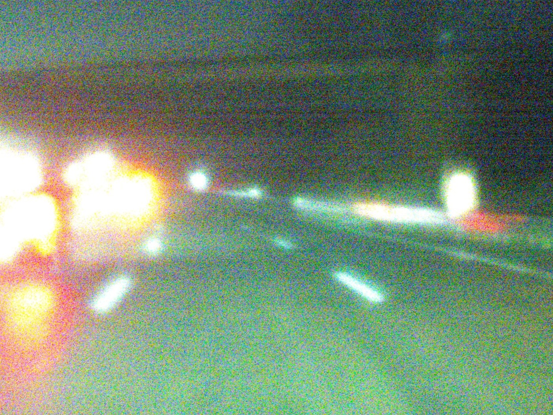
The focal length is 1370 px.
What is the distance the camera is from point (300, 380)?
1111 cm

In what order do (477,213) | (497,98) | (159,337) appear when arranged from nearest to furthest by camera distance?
(159,337), (477,213), (497,98)

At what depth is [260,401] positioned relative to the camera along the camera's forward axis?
10.0 meters

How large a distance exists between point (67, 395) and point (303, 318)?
637 cm

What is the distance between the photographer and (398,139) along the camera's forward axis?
199ft

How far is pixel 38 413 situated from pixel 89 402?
47cm

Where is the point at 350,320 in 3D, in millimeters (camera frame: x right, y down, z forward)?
(874, 1324, 16161)

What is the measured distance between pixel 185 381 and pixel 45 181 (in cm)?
1075

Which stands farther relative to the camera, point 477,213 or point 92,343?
point 477,213

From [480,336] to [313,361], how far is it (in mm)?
2591

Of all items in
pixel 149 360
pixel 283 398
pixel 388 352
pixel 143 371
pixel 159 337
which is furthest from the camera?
pixel 159 337

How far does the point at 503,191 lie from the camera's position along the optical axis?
42.1 meters

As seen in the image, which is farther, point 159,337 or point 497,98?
point 497,98

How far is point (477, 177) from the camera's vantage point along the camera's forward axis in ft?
138

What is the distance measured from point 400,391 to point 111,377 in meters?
2.39

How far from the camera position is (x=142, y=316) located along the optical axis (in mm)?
16525

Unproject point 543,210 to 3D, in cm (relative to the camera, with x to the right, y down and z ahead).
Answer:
(887, 8, 4557)

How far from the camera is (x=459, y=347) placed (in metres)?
13.1

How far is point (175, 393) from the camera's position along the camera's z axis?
10.3m

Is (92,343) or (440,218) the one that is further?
(440,218)

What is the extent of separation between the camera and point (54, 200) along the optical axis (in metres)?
21.0

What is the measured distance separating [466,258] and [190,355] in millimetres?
30417

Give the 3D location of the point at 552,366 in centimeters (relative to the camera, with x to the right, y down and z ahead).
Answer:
(241, 138, 1201)
